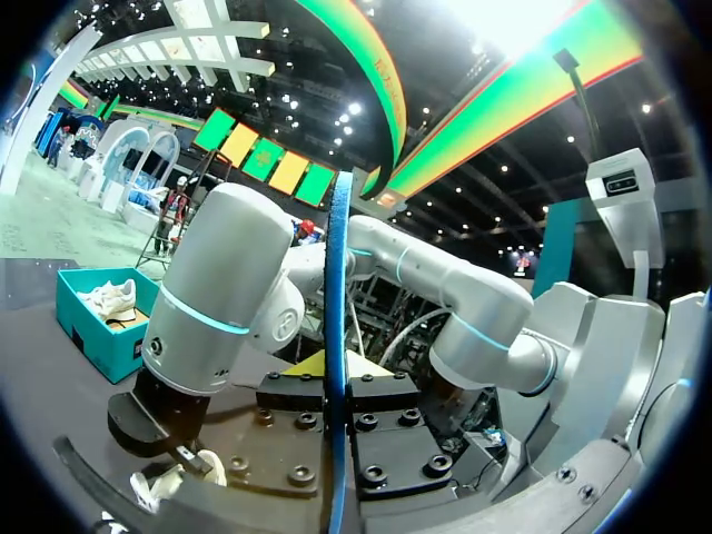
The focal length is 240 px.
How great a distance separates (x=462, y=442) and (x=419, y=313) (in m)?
1.483

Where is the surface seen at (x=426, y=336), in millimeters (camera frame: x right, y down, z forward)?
(892, 798, 2494)

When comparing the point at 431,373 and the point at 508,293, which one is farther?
the point at 431,373

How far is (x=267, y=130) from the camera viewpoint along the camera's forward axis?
6.099 metres

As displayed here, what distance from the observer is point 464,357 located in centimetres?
29.4

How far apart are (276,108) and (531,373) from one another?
6.999 m

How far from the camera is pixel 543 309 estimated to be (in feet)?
1.302

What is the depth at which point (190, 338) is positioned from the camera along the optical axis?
0.481ft

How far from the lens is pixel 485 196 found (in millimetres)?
5105

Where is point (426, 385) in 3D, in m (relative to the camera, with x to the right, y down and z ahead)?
(1.003, 1.522, 2.619)

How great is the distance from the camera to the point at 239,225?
0.167m

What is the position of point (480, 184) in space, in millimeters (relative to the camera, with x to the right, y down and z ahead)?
(3221, -2007, 4857)

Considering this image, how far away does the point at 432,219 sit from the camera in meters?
6.827

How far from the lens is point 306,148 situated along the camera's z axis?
6.483m

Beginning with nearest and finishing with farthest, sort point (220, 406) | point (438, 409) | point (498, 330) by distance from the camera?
point (498, 330) < point (220, 406) < point (438, 409)

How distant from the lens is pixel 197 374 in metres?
0.150

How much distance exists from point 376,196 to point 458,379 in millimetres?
6837

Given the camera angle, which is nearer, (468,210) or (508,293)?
(508,293)

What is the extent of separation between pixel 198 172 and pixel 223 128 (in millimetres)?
4716

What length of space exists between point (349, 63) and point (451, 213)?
502.7cm

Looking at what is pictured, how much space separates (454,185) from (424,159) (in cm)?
123.1

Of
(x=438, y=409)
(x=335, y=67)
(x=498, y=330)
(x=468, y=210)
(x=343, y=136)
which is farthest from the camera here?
(x=468, y=210)

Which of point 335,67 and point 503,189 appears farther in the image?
point 503,189
